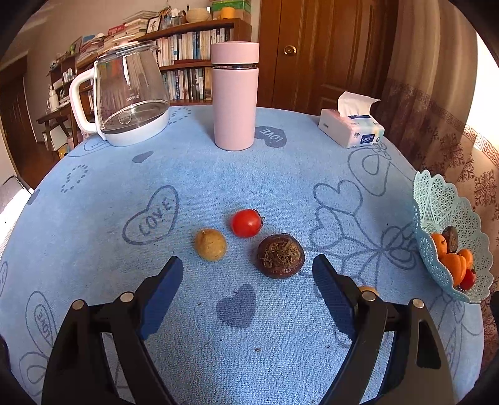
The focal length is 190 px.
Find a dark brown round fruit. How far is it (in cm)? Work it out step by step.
Pixel: (279, 253)
Opposite edges: (256, 259), (304, 253)
Size in pixels = √((304 - 256)² + (259 - 253)²) = 48 px
Actual size ≈ 3.9 cm
Distance from the camera = focal length × actual size / size in pixels = 190 × 3.9 / 48 = 15.4 cm
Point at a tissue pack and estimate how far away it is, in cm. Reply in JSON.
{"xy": [351, 131], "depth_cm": 28.9}
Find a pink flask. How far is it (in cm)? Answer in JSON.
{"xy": [234, 72], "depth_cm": 19.4}
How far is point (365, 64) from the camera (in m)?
0.748
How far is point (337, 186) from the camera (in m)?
0.233
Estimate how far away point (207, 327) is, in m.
0.120
